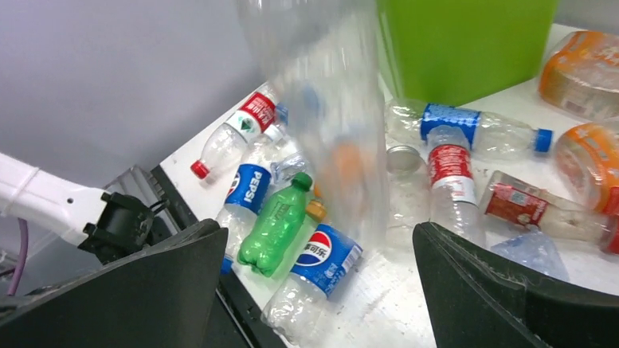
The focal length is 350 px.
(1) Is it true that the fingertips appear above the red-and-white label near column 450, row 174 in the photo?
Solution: No.
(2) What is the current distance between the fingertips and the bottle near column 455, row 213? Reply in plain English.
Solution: The Euclidean distance from the gripper fingertips to the bottle near column 455, row 213 is 0.286m.
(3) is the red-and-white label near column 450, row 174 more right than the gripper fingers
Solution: Yes.
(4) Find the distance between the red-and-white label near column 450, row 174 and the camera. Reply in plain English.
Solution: In this image, the depth of the red-and-white label near column 450, row 174 is roughly 0.411m.
